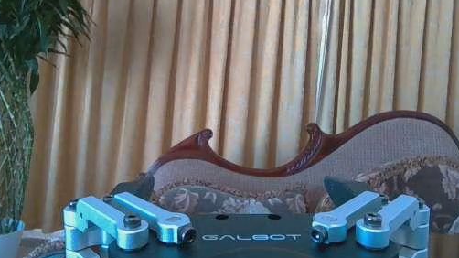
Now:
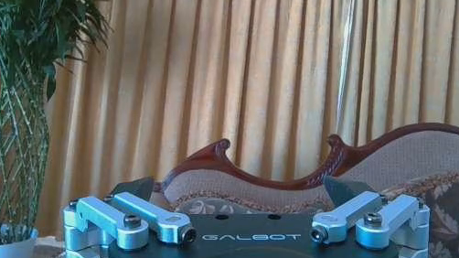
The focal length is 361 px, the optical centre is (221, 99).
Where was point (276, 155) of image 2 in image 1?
[258, 144]
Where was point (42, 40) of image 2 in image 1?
[24, 34]
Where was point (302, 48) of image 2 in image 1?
[281, 40]
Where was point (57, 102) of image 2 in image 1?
[40, 96]
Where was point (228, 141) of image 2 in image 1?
[210, 131]
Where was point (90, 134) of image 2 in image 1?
[74, 128]
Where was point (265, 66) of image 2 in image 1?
[246, 58]
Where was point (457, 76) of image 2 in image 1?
[429, 66]
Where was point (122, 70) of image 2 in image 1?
[105, 64]
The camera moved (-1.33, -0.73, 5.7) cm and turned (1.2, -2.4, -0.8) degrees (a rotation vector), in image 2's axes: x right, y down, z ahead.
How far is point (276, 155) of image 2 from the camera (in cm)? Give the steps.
Same point in image 1: (258, 144)
Lens distortion: small
With the camera's turn undone = (258, 144) rotated by (-1.2, 2.4, 0.8) degrees = (273, 153)
Parallax in x = 273 - 276 = -3 px, too small to triangulate
Estimated depth ≈ 237.2 cm
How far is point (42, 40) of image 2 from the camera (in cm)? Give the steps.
Same point in image 1: (24, 34)
Lens distortion: small
With the camera's turn undone = (24, 34) rotated by (-1.2, 2.4, 0.8) degrees = (45, 41)
Parallax in x = 45 - 42 = 3 px, too small to triangulate
Estimated depth ≈ 172.8 cm
